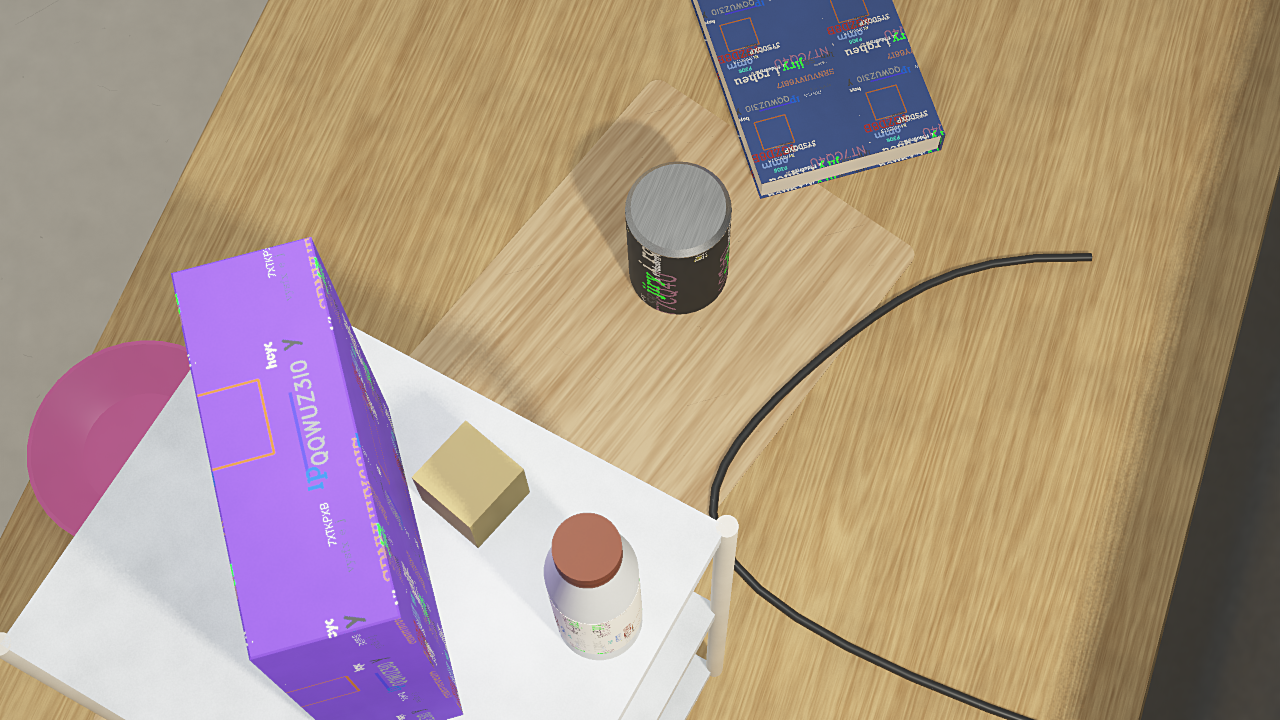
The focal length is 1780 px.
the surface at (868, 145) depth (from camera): 4.4 ft.
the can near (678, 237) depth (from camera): 4.0 ft.
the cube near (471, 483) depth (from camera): 2.8 ft.
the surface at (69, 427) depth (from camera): 4.2 ft.
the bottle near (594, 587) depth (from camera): 2.5 ft.
